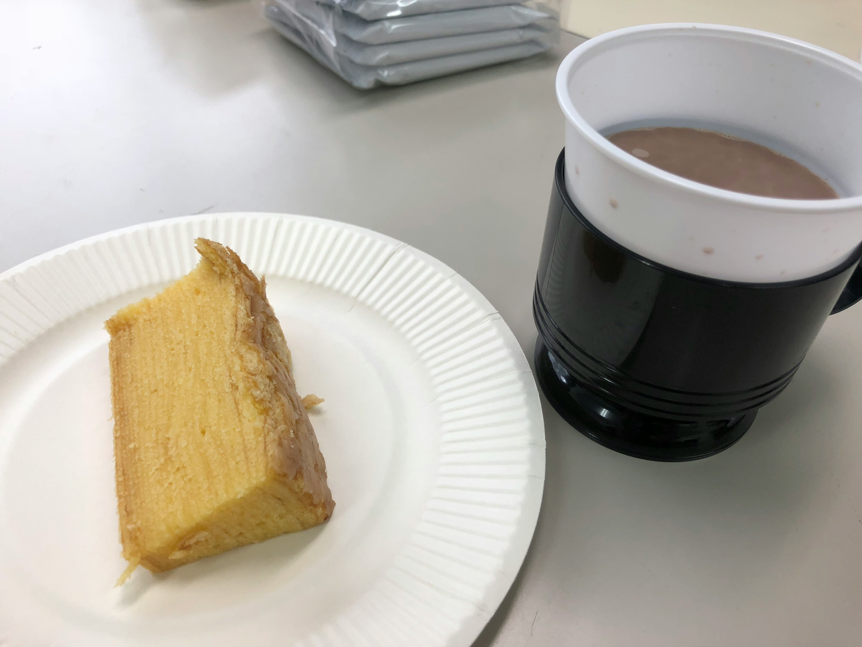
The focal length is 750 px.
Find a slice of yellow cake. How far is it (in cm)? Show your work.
Pixel: (209, 419)
Edge pixels: (198, 238), (216, 554)
Apparent size = sqrt((216 - 198)^2 + (554 - 238)^2) = 317 px
Actual size: about 7.8 cm
Distance = focal length * actual size / apparent size = 750 * 7.8 / 317 = 18.5 cm
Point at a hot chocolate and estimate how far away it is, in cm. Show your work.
Pixel: (723, 162)
Edge pixels: (611, 134), (837, 195)
Apparent size = sqrt((837 - 611)^2 + (195 - 134)^2) = 234 px
Actual size: about 5.5 cm
Distance = focal length * actual size / apparent size = 750 * 5.5 / 234 = 17.6 cm
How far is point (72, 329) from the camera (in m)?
0.226
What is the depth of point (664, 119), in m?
0.193
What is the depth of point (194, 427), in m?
0.186
